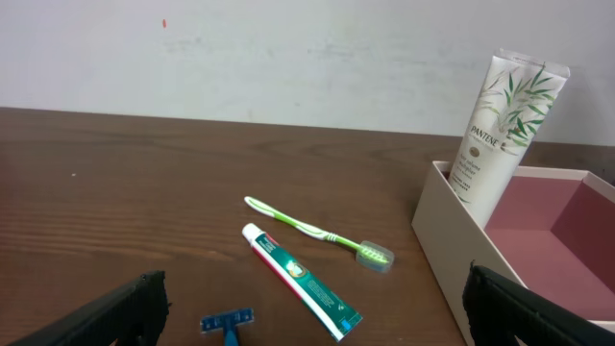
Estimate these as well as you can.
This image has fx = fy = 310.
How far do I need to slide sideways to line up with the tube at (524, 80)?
170 millimetres right, approximately.
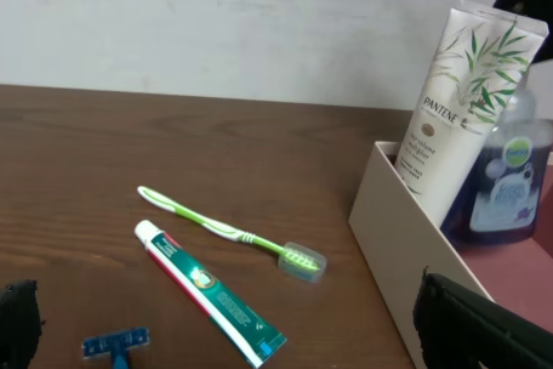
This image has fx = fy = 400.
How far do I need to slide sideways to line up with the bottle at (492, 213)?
218 millimetres right, approximately.
